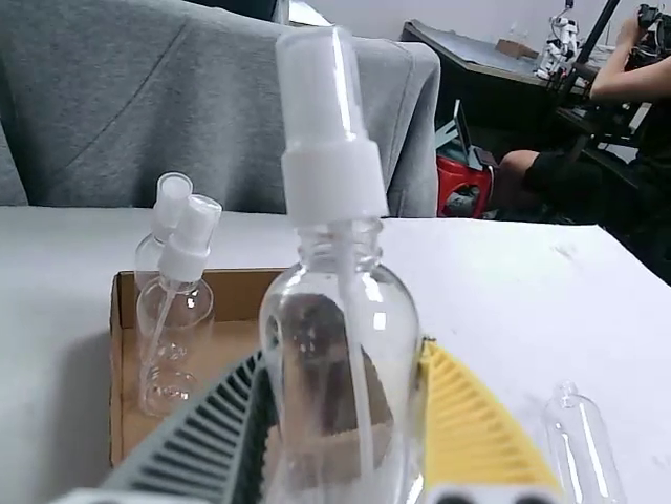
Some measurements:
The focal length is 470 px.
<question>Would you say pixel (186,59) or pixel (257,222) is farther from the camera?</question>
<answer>pixel (257,222)</answer>
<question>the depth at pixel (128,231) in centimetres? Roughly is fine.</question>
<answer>49</answer>
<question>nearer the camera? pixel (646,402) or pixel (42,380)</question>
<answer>pixel (42,380)</answer>
